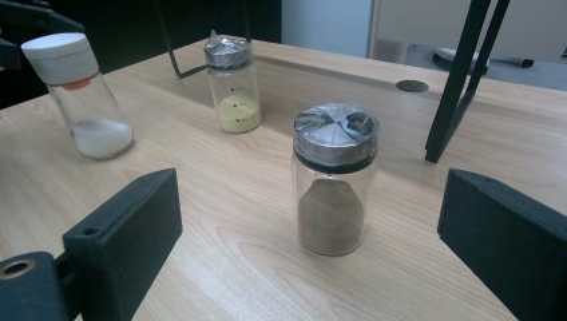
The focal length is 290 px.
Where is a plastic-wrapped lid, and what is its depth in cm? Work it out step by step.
Position in the image: (336, 142)
Opposite edges: (294, 138), (377, 138)
Apparent size = 377 - 294 = 83 px
Actual size: about 5.6 cm
Distance = focal length * actual size / apparent size = 290 * 5.6 / 83 = 19.6 cm
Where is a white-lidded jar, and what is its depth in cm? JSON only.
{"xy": [59, 55], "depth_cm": 30.3}
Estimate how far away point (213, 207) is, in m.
0.312
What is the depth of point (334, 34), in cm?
182.7
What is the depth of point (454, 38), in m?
1.447
